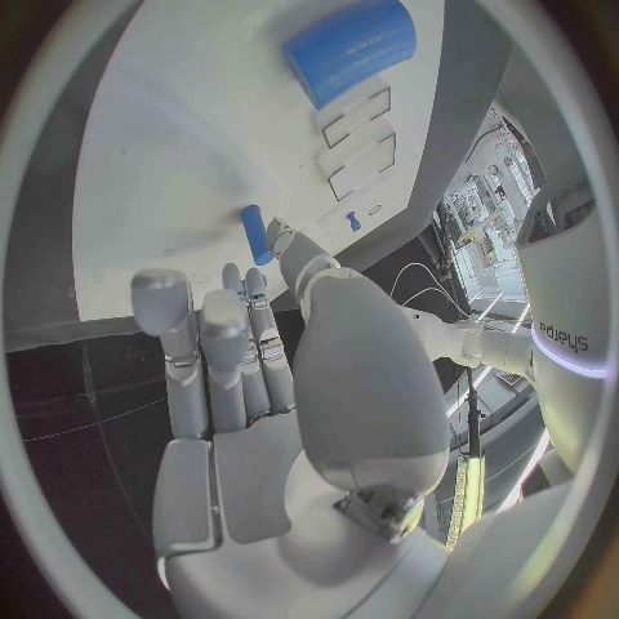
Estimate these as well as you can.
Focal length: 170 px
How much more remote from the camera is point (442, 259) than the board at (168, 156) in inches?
21.3
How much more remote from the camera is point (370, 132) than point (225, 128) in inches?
1.1
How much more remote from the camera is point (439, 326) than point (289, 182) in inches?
9.6
